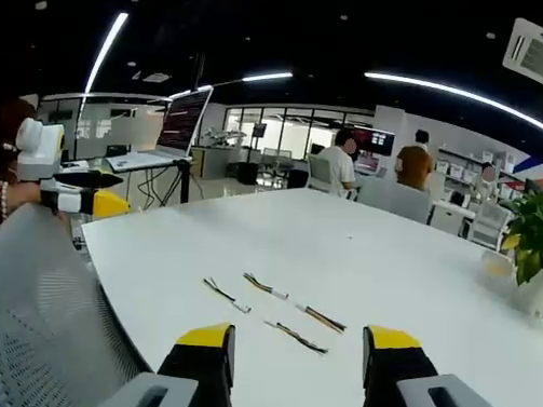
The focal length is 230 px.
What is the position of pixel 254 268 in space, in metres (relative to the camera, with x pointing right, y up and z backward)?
(-0.033, -0.119, -0.412)

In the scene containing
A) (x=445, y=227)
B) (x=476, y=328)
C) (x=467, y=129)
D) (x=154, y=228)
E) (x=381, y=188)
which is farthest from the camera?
(x=467, y=129)

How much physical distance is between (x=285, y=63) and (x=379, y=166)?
8.794 ft

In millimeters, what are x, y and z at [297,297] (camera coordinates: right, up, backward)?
(40, -148, -338)

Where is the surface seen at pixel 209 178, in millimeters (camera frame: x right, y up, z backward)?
(-1436, 595, -5192)

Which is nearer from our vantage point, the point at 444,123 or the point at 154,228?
the point at 154,228

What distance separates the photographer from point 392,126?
15.896 feet

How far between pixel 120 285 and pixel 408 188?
4.460 ft

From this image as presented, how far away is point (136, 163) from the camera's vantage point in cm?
60.7

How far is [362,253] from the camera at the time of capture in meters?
0.539

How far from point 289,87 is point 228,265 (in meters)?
5.885

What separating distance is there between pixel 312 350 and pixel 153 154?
0.798 metres

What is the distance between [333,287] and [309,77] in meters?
5.036

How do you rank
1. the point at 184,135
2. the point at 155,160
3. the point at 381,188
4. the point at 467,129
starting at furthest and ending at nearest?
the point at 467,129
the point at 381,188
the point at 184,135
the point at 155,160

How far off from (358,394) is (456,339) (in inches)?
8.59

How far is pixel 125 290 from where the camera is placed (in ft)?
0.914

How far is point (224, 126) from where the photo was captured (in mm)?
6336

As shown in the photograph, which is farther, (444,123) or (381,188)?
(444,123)

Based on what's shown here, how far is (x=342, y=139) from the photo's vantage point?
7.882ft

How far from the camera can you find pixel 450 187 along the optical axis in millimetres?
3932

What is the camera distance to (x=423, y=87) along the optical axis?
3389mm

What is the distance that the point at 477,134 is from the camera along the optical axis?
349.0cm

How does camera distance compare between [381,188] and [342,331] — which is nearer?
[342,331]
